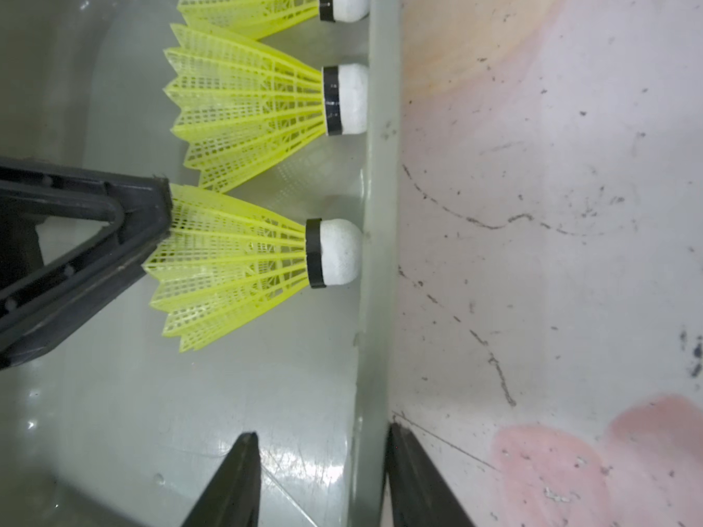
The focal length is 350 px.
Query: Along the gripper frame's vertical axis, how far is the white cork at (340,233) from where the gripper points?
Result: Shift 0.034 m up.
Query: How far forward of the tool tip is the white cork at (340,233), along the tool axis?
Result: Close to 0.060 m.
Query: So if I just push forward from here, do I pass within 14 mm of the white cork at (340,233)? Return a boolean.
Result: false
